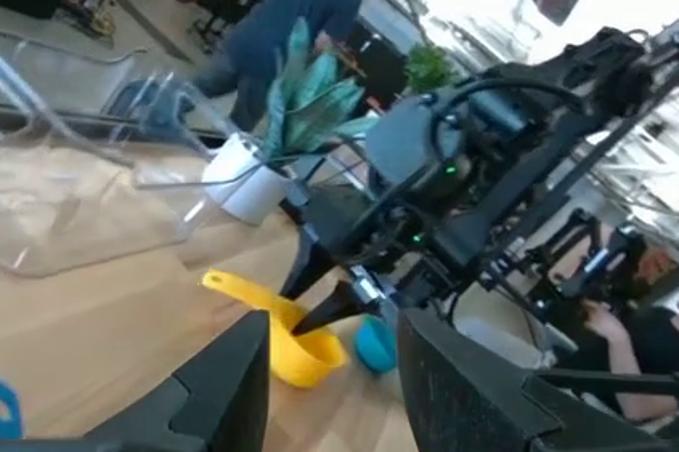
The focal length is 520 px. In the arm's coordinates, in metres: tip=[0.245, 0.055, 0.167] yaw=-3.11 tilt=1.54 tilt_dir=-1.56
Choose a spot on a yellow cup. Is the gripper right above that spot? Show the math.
Yellow cup: pixel (300, 374)
Where the gripper would land: below the picture
Offset right in the picture ≈ 0.122 m
Offset up in the picture ≈ 0.262 m
Picture right, in the arm's axes = (cos(yaw), sin(yaw)) = (cos(-3.11), sin(-3.11)) = (-1.000, -0.032)
Picture up, in the arm's axes = (-sin(yaw), cos(yaw)) = (0.032, -1.000)
Move = offset right · picture right + offset up · picture up = 0.122 · (-1.000, -0.032) + 0.262 · (0.032, -1.000) = (-0.114, -0.266) m
Goal = tip + move = (0.245, 0.055) + (-0.114, -0.266) = (0.131, -0.211) m
Length of the move = √((-0.114)² + (-0.266)²) = 0.289 m
Lined up (within 0.02 m)? 0.289 ≥ 0.02, so no
